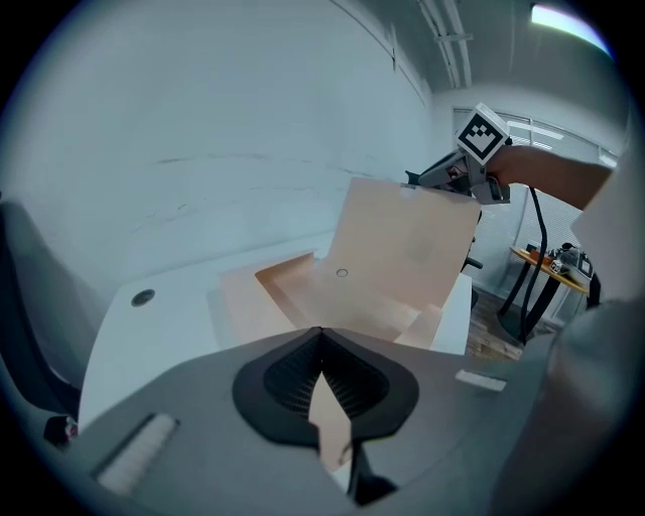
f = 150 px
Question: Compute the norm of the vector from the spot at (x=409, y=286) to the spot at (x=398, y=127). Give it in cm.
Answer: About 129.3 cm, straight-line.

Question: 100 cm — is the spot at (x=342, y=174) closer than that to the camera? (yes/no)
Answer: Yes

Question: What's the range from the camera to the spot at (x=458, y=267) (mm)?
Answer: It's roughly 242 mm from the lens.

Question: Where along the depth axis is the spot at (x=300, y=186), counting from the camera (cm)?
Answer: It's about 56.5 cm away.

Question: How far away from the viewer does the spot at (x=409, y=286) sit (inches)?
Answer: The spot at (x=409, y=286) sits about 11.9 in away.

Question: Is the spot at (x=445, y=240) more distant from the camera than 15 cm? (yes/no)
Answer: Yes

